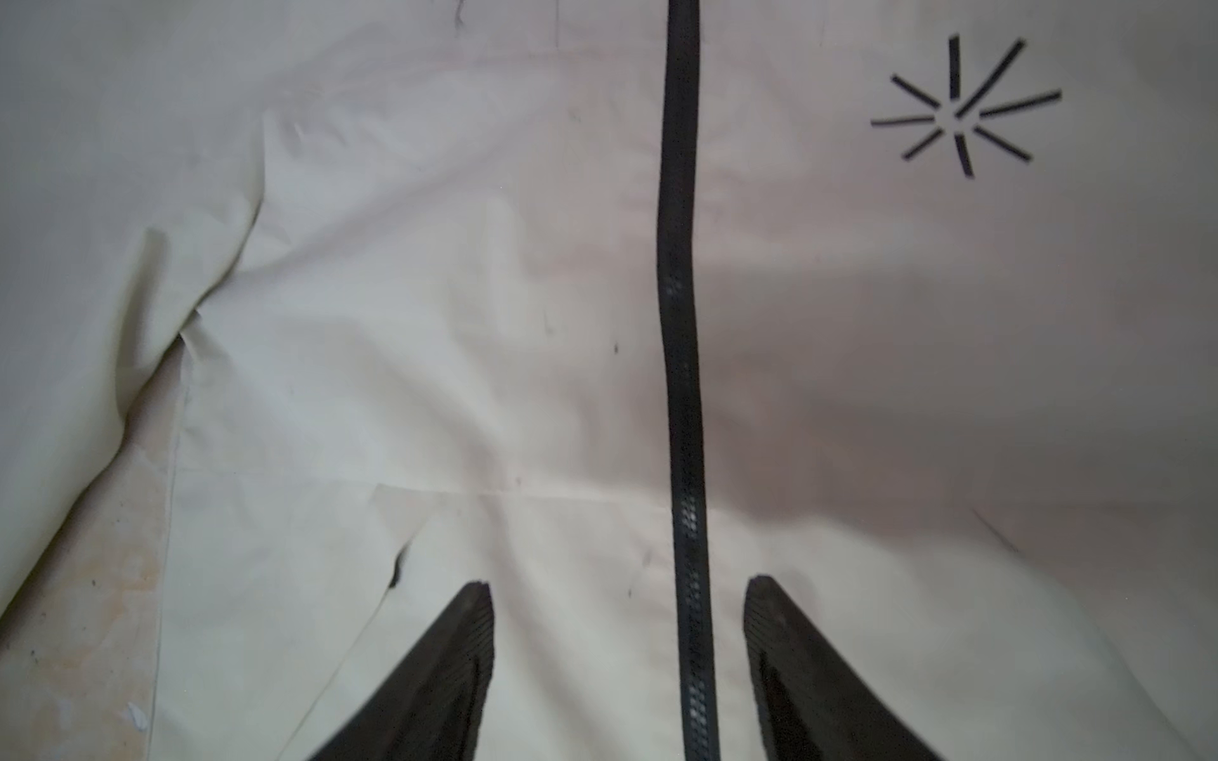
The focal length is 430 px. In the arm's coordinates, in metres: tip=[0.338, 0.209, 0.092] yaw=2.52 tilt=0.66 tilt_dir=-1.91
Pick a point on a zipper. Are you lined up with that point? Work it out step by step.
Zipper: pixel (680, 330)
Where the gripper would land if lowered straight down: (651, 548)
Gap right in the image ≈ 0.013 m
Gap up in the image ≈ 0.078 m
Image right, in the arm's axes = (cos(yaw), sin(yaw)) = (cos(2.52), sin(2.52)) = (-0.813, 0.582)
Image up, in the arm's axes = (-sin(yaw), cos(yaw)) = (-0.582, -0.813)
Move = gap right × image right + gap up × image up = 0.013 × (-0.813, 0.582) + 0.078 × (-0.582, -0.813) = (-0.056, -0.056) m
Goal = tip + move = (0.338, 0.209) + (-0.056, -0.056) = (0.282, 0.153) m
Distance to move = √((-0.056)² + (-0.056)²) = 0.079 m
Lined up (within 0.02 m)? 0.079 ≥ 0.02, so no
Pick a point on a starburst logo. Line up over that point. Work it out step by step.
Starburst logo: pixel (959, 116)
Where the gripper would land if lowered straight down: (651, 548)
Gap right in the image ≈ 0.111 m
Gap up in the image ≈ 0.144 m
Image right, in the arm's axes = (cos(yaw), sin(yaw)) = (cos(2.52), sin(2.52)) = (-0.813, 0.582)
Image up, in the arm's axes = (-sin(yaw), cos(yaw)) = (-0.582, -0.813)
Move = gap right × image right + gap up × image up = 0.111 × (-0.813, 0.582) + 0.144 × (-0.582, -0.813) = (-0.174, -0.052) m
Goal = tip + move = (0.338, 0.209) + (-0.174, -0.052) = (0.164, 0.157) m
Distance to move = √((-0.174)² + (-0.052)²) = 0.182 m
Lined up before moving (within 0.02 m)? 0.182 ≥ 0.02, so no
